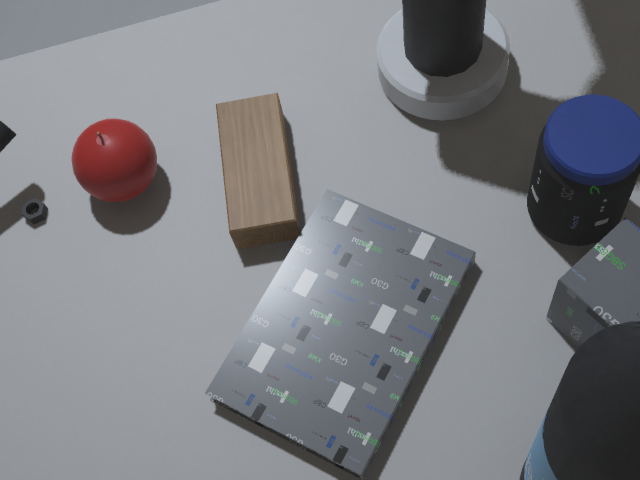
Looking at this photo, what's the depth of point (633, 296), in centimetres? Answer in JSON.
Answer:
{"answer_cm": 62.9}
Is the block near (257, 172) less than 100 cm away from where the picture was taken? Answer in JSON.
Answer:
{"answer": true}
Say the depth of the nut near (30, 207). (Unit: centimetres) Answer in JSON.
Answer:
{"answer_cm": 80.5}
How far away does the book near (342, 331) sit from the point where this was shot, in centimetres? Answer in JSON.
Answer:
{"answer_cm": 70.4}
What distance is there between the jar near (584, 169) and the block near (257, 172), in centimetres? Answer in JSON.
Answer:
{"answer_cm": 27.2}
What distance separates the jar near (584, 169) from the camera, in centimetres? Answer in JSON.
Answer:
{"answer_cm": 63.8}
